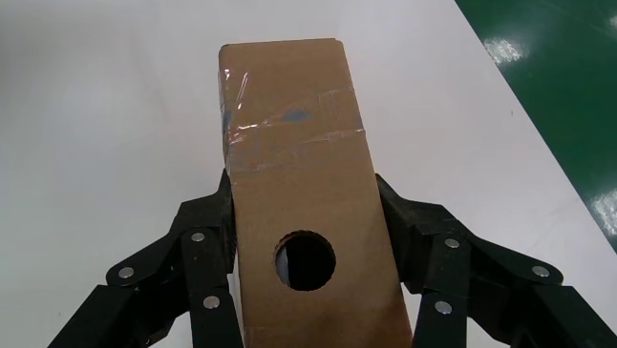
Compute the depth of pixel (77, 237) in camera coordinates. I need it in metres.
Pixel (77, 237) sits about 0.332 m away.

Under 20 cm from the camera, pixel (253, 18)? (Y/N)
N

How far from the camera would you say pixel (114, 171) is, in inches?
Close to 14.3 in.

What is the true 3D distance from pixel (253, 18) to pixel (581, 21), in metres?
Just about 1.469 m.

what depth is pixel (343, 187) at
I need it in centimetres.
Around 14.5 cm.

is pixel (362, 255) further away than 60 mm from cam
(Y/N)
Y

